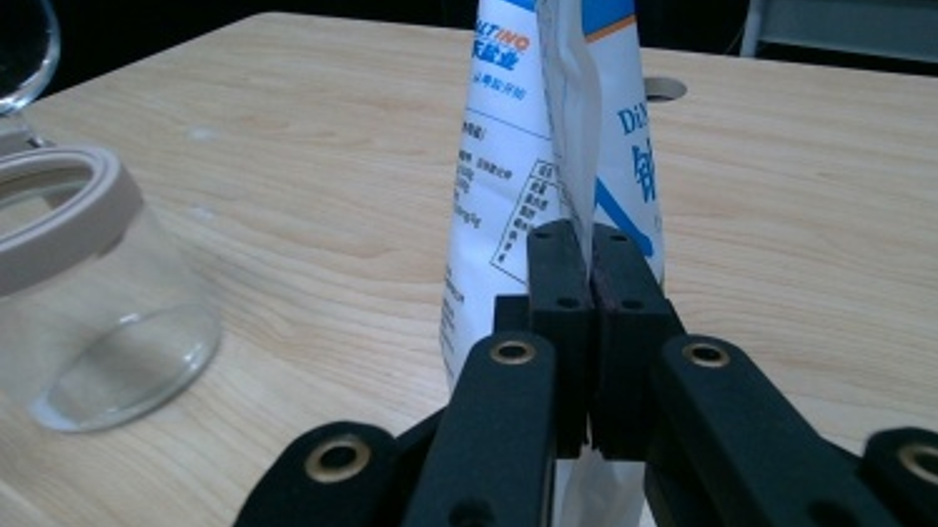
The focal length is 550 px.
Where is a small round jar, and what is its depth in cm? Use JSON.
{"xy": [109, 317], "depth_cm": 20.6}
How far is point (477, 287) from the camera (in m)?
0.14
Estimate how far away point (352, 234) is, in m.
0.32
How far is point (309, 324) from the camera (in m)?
0.26
